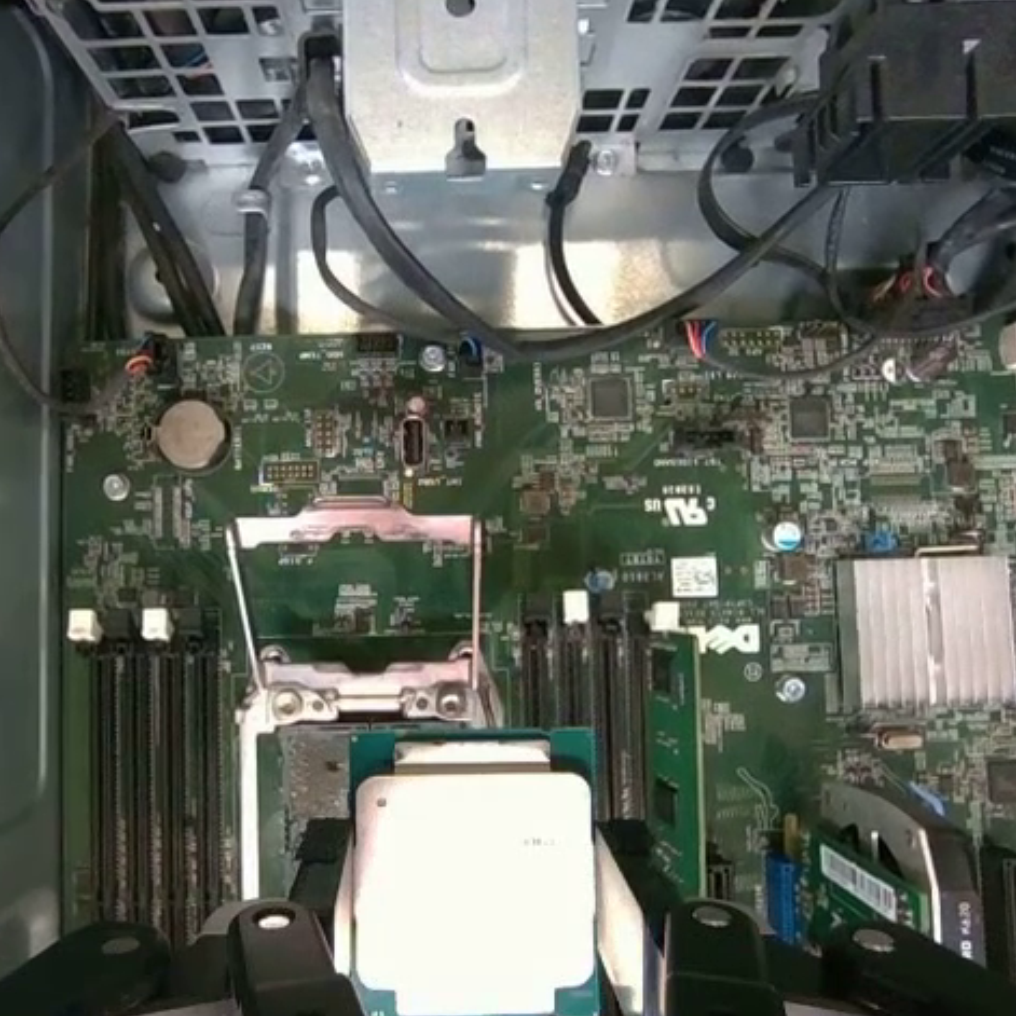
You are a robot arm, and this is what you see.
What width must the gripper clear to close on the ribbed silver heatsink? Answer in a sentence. For the ribbed silver heatsink, the width is 47 millimeters.
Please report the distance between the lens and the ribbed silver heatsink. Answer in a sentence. The image puts the ribbed silver heatsink at a depth of 235 millimeters.
